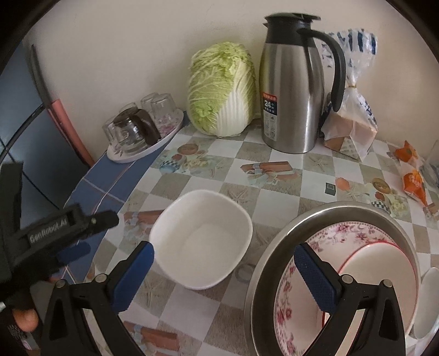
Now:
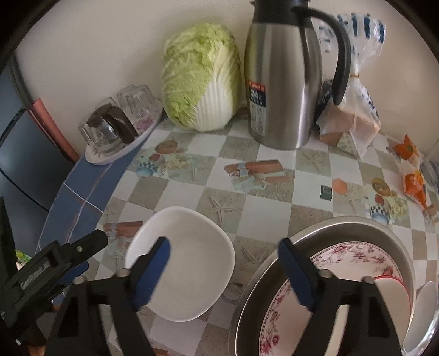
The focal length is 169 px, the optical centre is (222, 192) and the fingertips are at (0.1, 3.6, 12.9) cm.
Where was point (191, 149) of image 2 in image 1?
[211, 151]
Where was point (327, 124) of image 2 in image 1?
[330, 130]
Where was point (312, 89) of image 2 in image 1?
[316, 99]
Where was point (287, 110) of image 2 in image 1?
[295, 118]
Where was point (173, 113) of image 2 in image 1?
[197, 118]
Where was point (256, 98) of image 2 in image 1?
[269, 108]
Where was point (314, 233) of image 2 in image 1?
[319, 214]
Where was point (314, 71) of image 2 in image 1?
[317, 84]
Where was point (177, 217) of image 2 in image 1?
[201, 200]
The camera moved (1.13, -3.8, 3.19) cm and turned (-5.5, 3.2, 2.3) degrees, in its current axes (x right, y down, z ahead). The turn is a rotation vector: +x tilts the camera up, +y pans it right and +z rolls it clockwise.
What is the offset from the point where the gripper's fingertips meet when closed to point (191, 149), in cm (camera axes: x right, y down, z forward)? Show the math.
Match in image 1: (211, 151)
Lens distortion: small
Corrected for the turn = (211, 151) rotated by (5.5, -3.2, -2.3) degrees = (199, 134)
Shift in y = 134 - 149 = -15 px
Pixels from centre = 134 - 192 = -58 px
Depth = (focal length * move down - pixels from centre * move ahead) / shift = (169 * (-3.8) - (-58) * 3.19) / (-15) = (-642.2 - (-185.02)) / (-15) = -457.18 / (-15) = 30.5 cm
Right of the camera ~ -5.9 cm
Down from the camera ~ -8.2 cm
From the fingertips = (right, down, depth) - fingertips = (-5.9, -8.2, 30.5) - (0.1, 3.6, 12.9) = (-6.0, -11.8, 17.6) cm
Is that point where the fingertips would close? no
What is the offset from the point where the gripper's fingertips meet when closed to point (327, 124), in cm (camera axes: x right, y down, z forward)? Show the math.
Match in image 1: (330, 130)
Lens distortion: too large to triangulate
Depth ~ 23.1 cm
Right of the camera ~ 18.0 cm
Down from the camera ~ -11.7 cm
From the fingertips = (right, down, depth) - fingertips = (18.0, -11.7, 23.1) - (0.1, 3.6, 12.9) = (17.9, -15.3, 10.2) cm
Is that point where the fingertips would close? no
